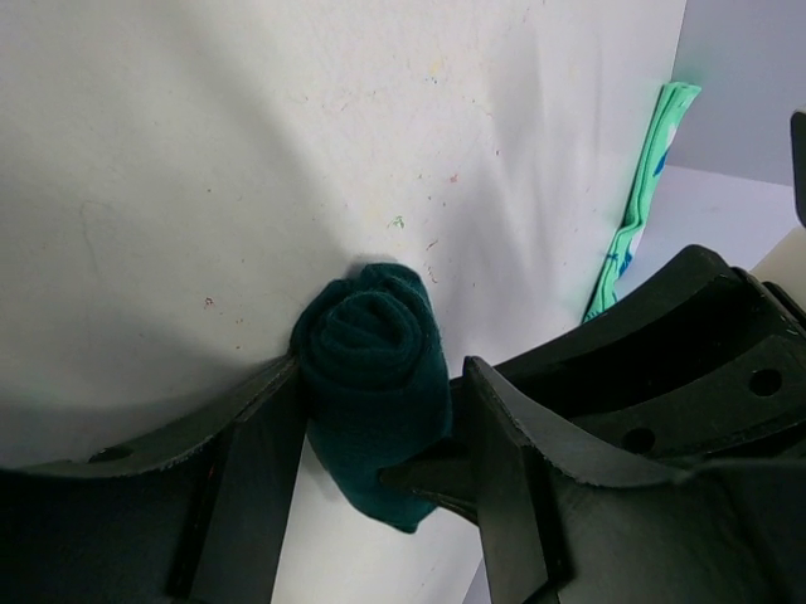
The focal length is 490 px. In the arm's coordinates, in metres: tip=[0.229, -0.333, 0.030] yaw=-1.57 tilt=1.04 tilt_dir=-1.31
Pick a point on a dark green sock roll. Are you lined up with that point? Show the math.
Dark green sock roll: at (365, 340)
Going straight down, the gripper lands at: (381, 363)
Gap right in the image ≈ -0.009 m
Gap up in the image ≈ 0.017 m
Image right, in the arm's axes = (cos(yaw), sin(yaw)) = (cos(-1.57), sin(-1.57)) = (0.001, -1.000)
Image up, in the arm's axes = (-sin(yaw), cos(yaw)) = (1.000, 0.001)
Move = gap right × image right + gap up × image up = -0.009 × (0.001, -1.000) + 0.017 × (1.000, 0.001) = (0.017, 0.009) m
Target = tip + move = (0.229, -0.333) + (0.017, 0.009) = (0.246, -0.324) m
Distance to move = √(0.017² + 0.009²) = 0.019 m
Lined up (within 0.02 m)? 0.019 < 0.02, so yes
